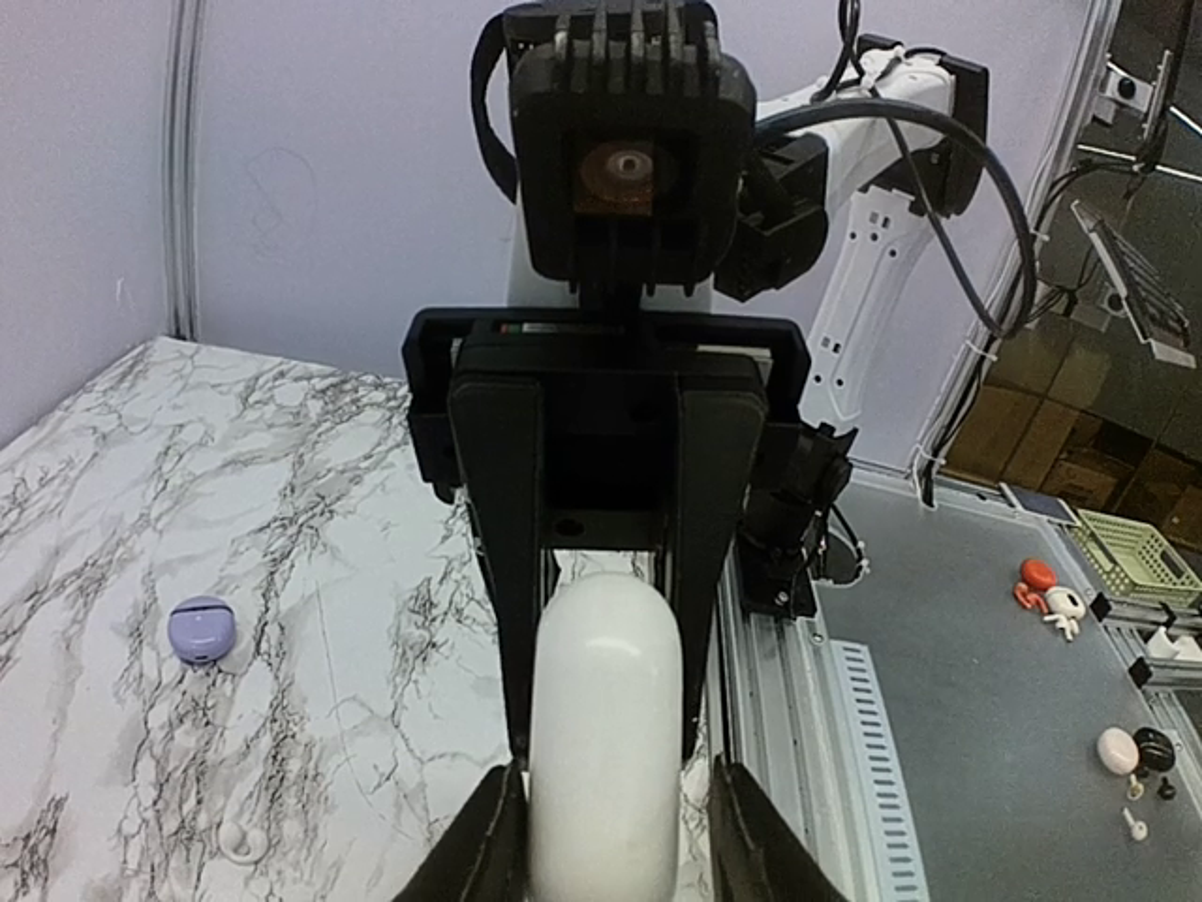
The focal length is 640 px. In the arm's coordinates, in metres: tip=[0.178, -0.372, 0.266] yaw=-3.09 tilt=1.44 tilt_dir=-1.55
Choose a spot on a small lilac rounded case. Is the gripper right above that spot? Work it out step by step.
Small lilac rounded case: pixel (201, 621)
Going straight down, the gripper lands at: (618, 794)
Error right in the picture ≈ -0.227 m
Error up in the picture ≈ 0.191 m
Picture right, in the arm's axes = (cos(yaw), sin(yaw)) = (cos(-3.09), sin(-3.09)) = (-0.999, -0.052)
Picture up, in the arm's axes = (-sin(yaw), cos(yaw)) = (0.052, -0.999)
Move = error right × picture right + error up × picture up = -0.227 × (-0.999, -0.052) + 0.191 × (0.052, -0.999) = (0.237, -0.179) m
Goal = tip + move = (0.178, -0.372) + (0.237, -0.179) = (0.415, -0.551) m
Distance to move = √(0.237² + (-0.179)²) = 0.297 m
Lined up (within 0.02 m)? 0.297 ≥ 0.02, so no
